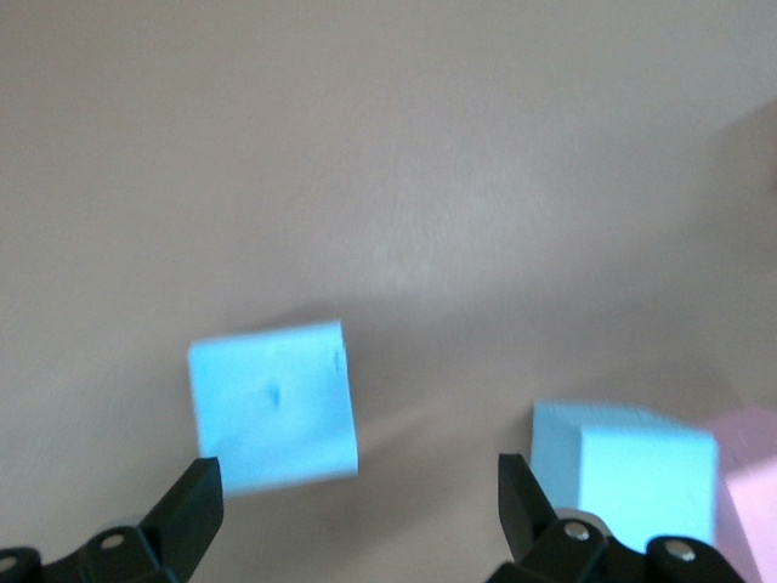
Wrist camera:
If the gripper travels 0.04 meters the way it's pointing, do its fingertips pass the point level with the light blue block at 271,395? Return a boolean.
true

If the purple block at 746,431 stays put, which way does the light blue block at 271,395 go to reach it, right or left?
right

